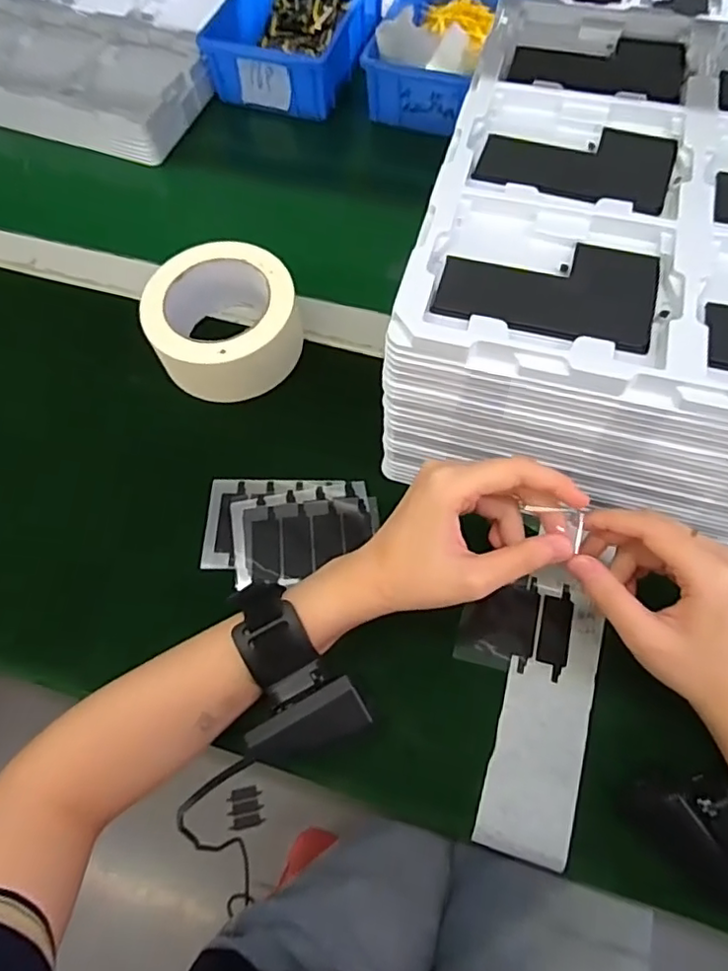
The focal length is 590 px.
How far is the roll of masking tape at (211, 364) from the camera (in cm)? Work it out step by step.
Endpoints: (139, 321), (301, 321)
Real size ≈ 12.1 cm
Size in the image = 301 − 139 = 162 px
Distance = focal length × real size ÷ size in the image = 590 × 12.1 ÷ 162 = 44.1 cm
